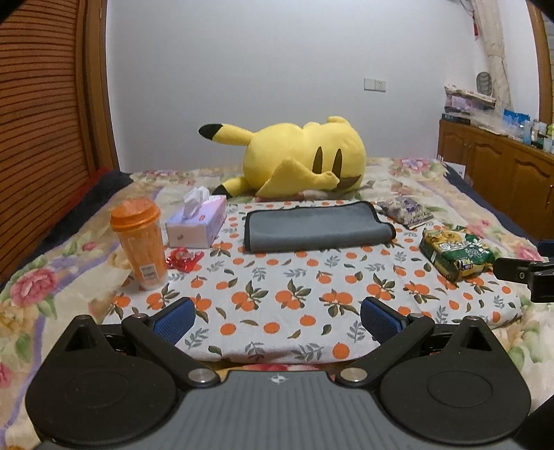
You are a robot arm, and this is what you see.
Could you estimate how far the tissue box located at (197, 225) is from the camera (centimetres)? Its depth is about 48 centimetres.
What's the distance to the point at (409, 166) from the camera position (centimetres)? The depth is 104 centimetres.
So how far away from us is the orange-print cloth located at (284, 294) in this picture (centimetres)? I'd estimate 38 centimetres.
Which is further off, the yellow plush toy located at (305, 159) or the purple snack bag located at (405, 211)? The yellow plush toy, it's more distant.
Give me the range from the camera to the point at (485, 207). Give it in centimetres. Approximately 72 centimetres.
